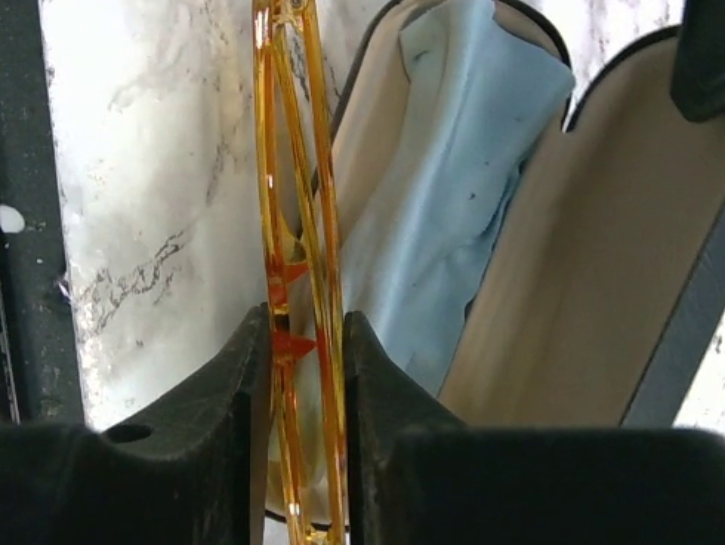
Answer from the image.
> Please compute the straight-line distance between the point at 657,147 and the point at 542,123. (Unit: cm)
approx 3.8 centimetres
> Could you figure out which of the point at 657,147 and the point at 542,123 is farther away?
Probably the point at 542,123.
> Is the camera closer to the point at 219,382 than to the point at 104,148? (yes/no)
yes
